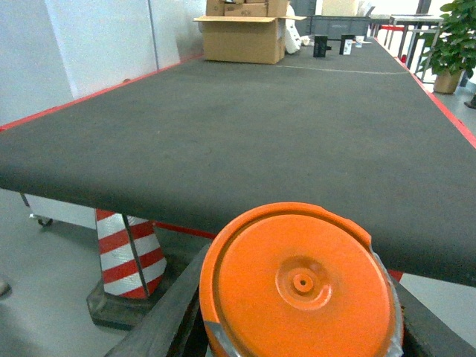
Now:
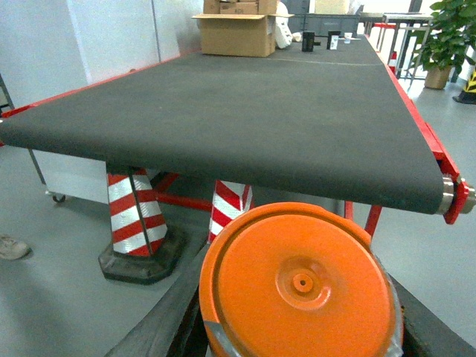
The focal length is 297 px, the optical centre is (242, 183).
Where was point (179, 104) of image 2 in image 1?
[181, 127]
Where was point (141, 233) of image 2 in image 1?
[136, 274]
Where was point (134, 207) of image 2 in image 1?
[127, 245]
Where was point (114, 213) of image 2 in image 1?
[105, 251]
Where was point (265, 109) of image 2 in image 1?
[287, 135]
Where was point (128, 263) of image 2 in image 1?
[121, 307]
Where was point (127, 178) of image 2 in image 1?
[119, 214]
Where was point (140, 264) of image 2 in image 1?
[135, 308]
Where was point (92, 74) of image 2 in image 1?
[78, 86]
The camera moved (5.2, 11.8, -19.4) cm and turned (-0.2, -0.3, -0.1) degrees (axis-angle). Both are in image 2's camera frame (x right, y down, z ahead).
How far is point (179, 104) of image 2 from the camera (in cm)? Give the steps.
Same point in image 1: (181, 127)
Lens distortion: small
Without the rotation = (181, 127) rotated by (0.2, 0.3, 0.1) degrees = (183, 126)
Parallax in y = 126 - 104 = 22 px
Pixels from centre = 126 - 183 = -57 px
Depth = (focal length × move down - pixels from centre × move ahead) / parallax = (297 × 11.8 - (-57) × (-19.4)) / 22 = (3504.6 - 1105.8) / 22 = 2398.8 / 22 = 109.0 cm
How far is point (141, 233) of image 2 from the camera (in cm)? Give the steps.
Same point in image 1: (136, 274)
Lens distortion: small
Without the rotation = (136, 274) rotated by (0.2, 0.3, 0.1) degrees = (138, 273)
Parallax in y = 273 - 233 = 40 px
Pixels from centre = 273 - 183 = 90 px
Depth = (focal length × move down - pixels from centre × move ahead) / parallax = (297 × 11.8 - 90 × (-19.4)) / 40 = (3504.6 - (-1746)) / 40 = 5250.6 / 40 = 131.3 cm
